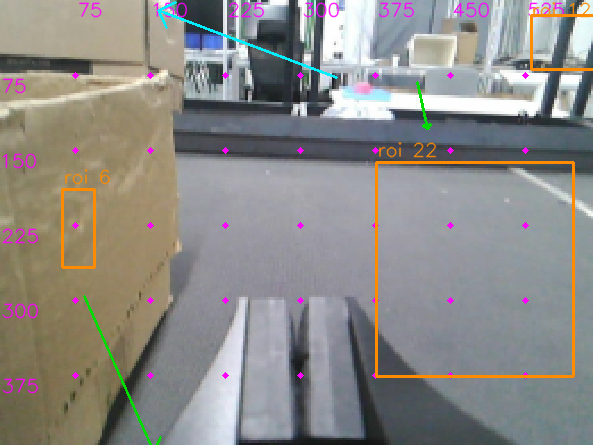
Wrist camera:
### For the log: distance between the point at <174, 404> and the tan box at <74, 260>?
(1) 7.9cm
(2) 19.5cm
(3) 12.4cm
3

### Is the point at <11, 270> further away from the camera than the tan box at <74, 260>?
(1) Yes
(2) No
2

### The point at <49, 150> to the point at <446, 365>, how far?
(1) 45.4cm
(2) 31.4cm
2

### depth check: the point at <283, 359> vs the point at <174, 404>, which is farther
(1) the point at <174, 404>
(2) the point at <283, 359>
1

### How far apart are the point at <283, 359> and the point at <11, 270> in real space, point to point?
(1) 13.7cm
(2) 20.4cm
1

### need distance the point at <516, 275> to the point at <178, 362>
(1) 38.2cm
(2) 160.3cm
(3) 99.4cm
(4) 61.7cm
1

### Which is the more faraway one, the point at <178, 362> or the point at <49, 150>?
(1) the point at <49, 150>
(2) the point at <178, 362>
2

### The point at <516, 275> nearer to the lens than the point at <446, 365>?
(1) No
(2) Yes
1

